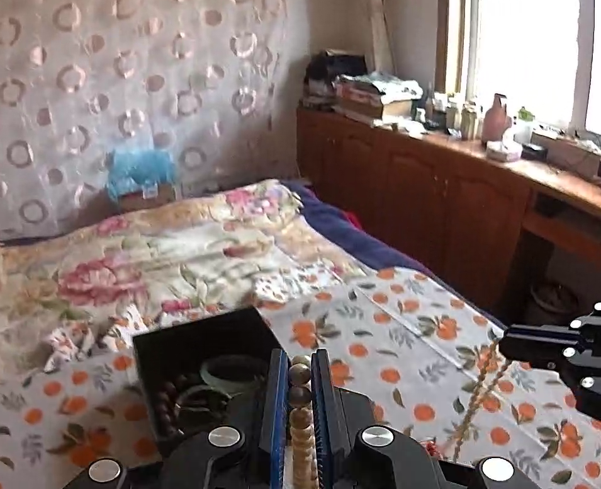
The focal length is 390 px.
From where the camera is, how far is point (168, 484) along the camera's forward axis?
6.0 centimetres

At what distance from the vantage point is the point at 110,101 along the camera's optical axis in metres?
1.724

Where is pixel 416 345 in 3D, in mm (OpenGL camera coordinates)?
(132, -113, -416)

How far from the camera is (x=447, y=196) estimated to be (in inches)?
59.80

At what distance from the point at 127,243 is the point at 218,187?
3.421 ft

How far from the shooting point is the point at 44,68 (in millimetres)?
1440

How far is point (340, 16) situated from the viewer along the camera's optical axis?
212.8 centimetres

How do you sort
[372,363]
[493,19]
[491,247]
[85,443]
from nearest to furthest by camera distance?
[85,443] → [372,363] → [491,247] → [493,19]

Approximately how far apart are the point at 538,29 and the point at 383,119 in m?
0.927

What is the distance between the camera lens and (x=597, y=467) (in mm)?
241

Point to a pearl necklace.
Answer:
(304, 460)

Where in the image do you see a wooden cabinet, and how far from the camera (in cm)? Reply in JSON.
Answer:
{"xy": [426, 183], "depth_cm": 159.0}

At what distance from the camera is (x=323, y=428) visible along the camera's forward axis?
0.083m

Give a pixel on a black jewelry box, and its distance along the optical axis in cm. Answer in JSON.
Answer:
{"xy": [200, 341], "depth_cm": 36.6}

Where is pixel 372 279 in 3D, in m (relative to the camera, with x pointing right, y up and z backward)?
(0.101, -0.048, -0.533)

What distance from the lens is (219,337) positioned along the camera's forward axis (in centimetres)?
37.3

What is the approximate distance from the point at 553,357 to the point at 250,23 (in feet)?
7.146

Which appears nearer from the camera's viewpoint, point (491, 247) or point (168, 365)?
point (168, 365)

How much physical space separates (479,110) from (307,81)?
1075 millimetres

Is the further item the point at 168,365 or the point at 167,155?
the point at 167,155
